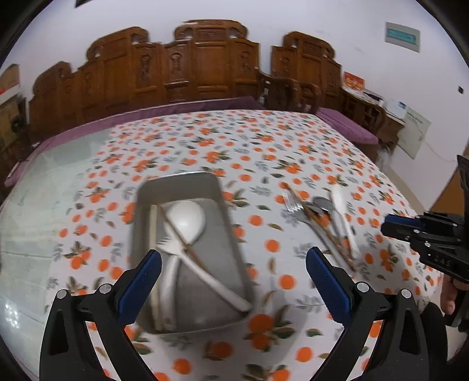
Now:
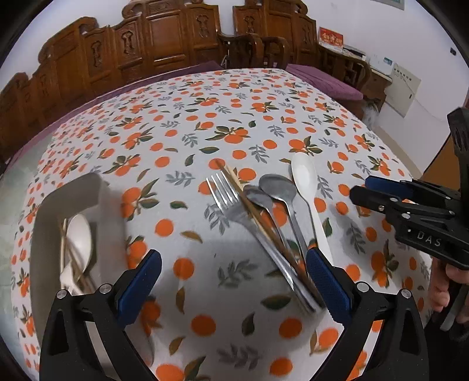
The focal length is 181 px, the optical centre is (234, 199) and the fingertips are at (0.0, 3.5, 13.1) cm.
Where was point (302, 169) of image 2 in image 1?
[337, 195]
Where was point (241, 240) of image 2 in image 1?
[306, 231]
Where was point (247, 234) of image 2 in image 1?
[310, 229]
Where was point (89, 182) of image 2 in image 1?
[204, 179]
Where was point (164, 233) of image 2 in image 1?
[255, 223]
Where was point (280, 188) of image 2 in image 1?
[325, 204]
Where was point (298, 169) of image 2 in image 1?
[334, 195]
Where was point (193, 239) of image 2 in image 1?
[276, 228]
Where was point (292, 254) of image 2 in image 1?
[336, 243]
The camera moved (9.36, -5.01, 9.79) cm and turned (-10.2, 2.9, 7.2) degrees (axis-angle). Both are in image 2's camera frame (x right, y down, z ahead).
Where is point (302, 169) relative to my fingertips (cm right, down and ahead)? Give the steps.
Same point in image 1: (337, 195)
Lens distortion: too large to triangulate
Estimated depth ≈ 21.5 cm
Right of the camera ≈ 8.7 cm
Down from the camera ≈ -3.8 cm
Offset = (right, down, depth) - fingertips = (8.7, -3.8, 21.5) - (0.0, 3.5, 13.1) = (8.7, -7.3, 8.4) cm
Is that point where the fingertips would close? no
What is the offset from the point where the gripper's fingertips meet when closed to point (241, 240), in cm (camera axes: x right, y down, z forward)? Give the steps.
Same point in image 1: (306, 231)
Lens distortion: too large to triangulate
Estimated depth ≈ 17.4 cm
Right of the camera = (x - centre x) · depth / focal length = (241 - 234) · 17.4 / 181 = 0.7 cm
Down from the camera = (y - centre y) · depth / focal length = (240 - 199) · 17.4 / 181 = 3.9 cm
Offset = (right, down, depth) - fingertips = (0.7, 3.9, 17.4) - (0.0, 3.5, 13.1) = (0.7, 0.4, 4.3) cm
Is that point where the fingertips would close? no
